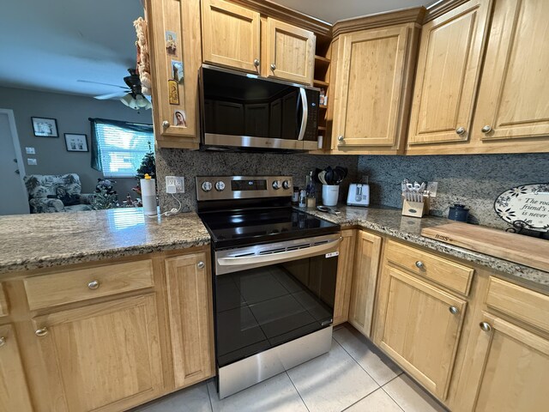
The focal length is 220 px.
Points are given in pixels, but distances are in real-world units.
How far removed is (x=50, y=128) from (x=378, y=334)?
6358 millimetres

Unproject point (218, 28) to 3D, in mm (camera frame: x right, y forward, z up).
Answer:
(-311, 1241, 981)

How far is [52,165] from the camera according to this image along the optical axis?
4.52 m

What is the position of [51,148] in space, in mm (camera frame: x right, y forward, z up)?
(-4456, 4469, 1137)

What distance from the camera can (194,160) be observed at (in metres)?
1.56

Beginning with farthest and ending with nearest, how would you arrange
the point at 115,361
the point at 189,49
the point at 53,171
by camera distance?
1. the point at 53,171
2. the point at 189,49
3. the point at 115,361

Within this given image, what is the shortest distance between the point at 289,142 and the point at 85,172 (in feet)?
17.5

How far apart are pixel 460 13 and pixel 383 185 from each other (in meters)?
1.17

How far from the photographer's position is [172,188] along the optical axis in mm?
1505

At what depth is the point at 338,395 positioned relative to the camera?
4.24ft

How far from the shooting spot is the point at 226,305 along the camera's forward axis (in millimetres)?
1114

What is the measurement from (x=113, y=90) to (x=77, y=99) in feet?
3.16

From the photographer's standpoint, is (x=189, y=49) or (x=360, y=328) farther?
(x=360, y=328)

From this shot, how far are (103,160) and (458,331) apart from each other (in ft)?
20.1

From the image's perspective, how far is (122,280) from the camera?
947mm

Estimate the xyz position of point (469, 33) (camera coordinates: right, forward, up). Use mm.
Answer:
(1016, 1167, 900)

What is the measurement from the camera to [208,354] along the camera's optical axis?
1.21 meters

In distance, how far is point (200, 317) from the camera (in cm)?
114

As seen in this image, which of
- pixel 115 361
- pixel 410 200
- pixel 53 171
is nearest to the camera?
pixel 115 361

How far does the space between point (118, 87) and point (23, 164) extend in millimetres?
2400

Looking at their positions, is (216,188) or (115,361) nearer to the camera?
(115,361)

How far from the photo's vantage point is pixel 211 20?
1222mm

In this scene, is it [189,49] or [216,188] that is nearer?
[189,49]
